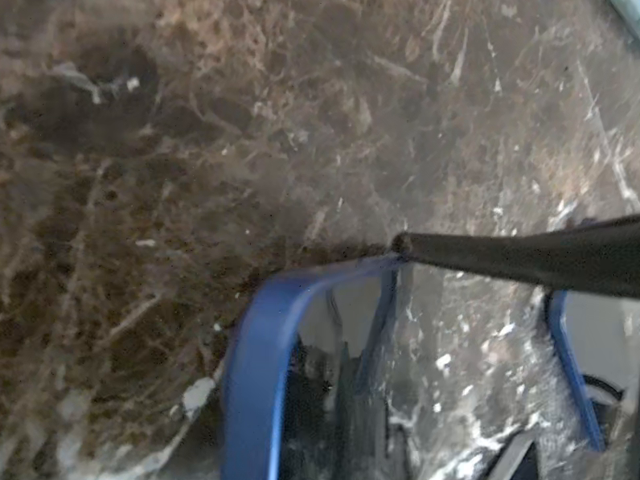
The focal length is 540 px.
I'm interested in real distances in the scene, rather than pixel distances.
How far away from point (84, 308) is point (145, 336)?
0.02m

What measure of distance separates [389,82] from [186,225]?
91 millimetres

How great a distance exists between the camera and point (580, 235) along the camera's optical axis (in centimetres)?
11.3

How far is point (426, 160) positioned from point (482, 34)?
65 millimetres

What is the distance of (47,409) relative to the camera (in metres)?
0.10

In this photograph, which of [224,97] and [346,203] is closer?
[224,97]

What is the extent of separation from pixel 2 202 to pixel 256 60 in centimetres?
7.1

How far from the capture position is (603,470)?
39.0cm

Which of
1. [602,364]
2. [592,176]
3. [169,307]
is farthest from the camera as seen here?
[602,364]

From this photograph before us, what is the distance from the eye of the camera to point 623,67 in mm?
372

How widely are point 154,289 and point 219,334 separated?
2.3cm

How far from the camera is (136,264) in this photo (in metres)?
0.12

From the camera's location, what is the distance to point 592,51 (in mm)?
325

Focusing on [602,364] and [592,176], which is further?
[602,364]

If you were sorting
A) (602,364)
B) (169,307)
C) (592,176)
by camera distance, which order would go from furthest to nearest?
(602,364) > (592,176) > (169,307)

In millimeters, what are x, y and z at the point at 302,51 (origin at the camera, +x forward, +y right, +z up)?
(151, -6, 49)

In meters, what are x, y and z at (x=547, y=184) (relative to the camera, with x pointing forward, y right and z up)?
(0.289, 0.114, 0.027)

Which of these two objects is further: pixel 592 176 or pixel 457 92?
pixel 592 176

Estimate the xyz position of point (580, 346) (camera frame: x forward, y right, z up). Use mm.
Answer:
(338, 152, -59)

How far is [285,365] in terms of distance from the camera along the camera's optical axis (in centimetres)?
8.0

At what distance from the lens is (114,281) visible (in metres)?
0.11

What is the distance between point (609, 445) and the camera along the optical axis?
39.7 cm

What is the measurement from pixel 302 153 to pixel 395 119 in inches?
1.87
